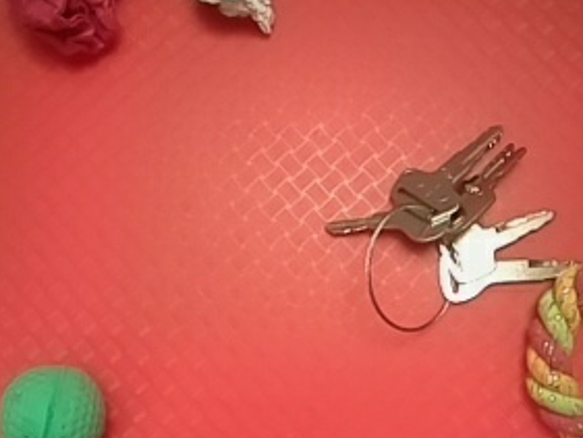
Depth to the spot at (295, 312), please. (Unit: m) approx. 0.301 meters
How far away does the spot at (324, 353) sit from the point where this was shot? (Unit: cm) approx. 29.8 centimeters
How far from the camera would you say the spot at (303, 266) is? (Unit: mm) approx. 305 millimeters
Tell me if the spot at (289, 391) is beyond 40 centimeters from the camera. no
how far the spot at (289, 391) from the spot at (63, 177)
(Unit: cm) approx. 14.0 centimeters
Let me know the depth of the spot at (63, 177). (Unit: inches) approx. 12.3 inches
